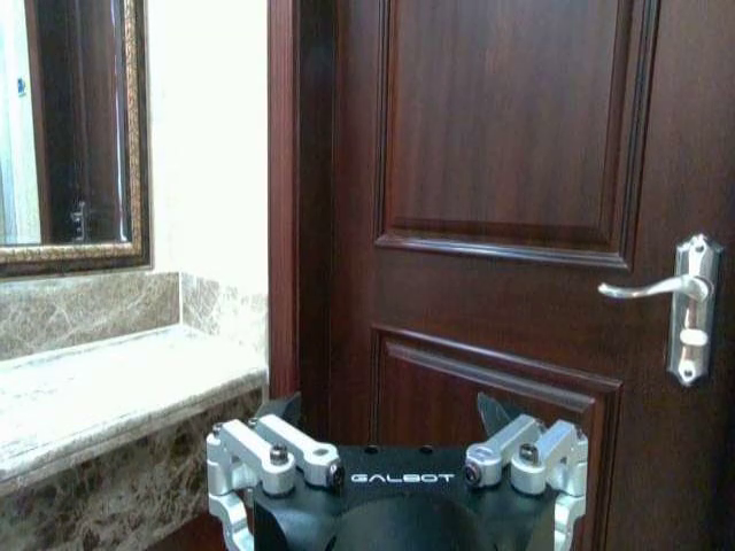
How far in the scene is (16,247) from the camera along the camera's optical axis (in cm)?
71.0

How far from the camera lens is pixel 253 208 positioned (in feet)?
2.65

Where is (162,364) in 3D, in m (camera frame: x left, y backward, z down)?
(0.418, -0.745, 0.121)

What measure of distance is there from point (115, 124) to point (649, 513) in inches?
44.34

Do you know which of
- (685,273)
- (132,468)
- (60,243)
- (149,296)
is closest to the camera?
(685,273)

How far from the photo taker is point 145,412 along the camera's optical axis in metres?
0.59

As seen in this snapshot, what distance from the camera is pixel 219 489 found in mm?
136

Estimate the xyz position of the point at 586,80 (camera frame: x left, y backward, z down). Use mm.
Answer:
(-299, -510, -211)

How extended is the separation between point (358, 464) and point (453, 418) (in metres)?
0.57

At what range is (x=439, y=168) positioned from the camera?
64.6 cm

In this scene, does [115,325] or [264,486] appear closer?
[264,486]

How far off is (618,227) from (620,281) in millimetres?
55

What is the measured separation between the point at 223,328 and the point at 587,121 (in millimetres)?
775

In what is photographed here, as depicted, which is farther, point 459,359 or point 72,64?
point 72,64

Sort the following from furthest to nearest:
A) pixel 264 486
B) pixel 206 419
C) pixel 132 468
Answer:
pixel 206 419, pixel 132 468, pixel 264 486

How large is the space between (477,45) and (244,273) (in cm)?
57.6

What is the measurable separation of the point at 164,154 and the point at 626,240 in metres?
0.98

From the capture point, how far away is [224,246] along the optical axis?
87.2cm

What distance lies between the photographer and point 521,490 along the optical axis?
0.384ft

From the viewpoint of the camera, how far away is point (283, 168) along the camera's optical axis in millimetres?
712

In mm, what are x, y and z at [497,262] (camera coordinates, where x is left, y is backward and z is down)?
(-205, -598, -27)

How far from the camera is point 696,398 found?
45.7 centimetres
